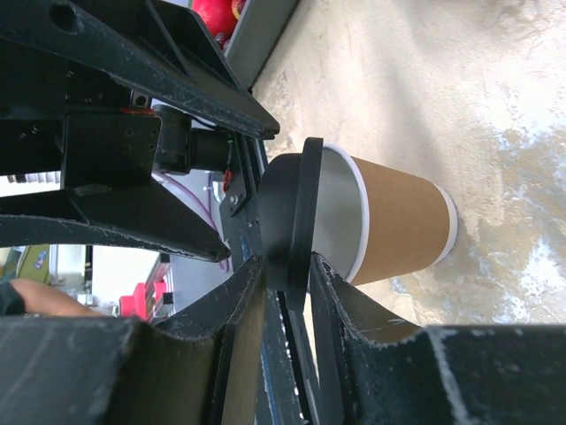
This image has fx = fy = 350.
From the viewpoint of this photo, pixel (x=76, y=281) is 2.20 metres away.
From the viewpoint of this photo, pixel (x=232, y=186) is 0.54 metres away.
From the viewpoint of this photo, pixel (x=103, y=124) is 0.17 metres away.
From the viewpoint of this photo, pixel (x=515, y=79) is 0.19 metres away.
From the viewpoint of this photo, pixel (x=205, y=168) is 0.52 metres away.
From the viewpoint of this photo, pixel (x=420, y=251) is 0.20 metres away.
